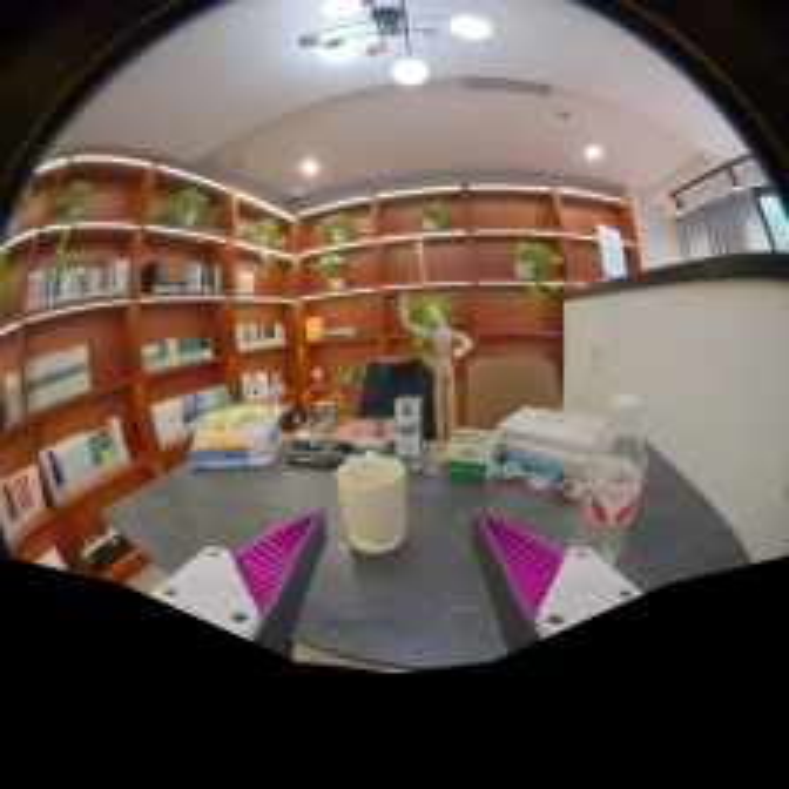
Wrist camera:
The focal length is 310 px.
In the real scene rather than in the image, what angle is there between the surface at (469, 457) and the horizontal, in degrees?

89

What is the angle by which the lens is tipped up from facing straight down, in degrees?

77

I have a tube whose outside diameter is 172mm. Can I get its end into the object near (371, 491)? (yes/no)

No

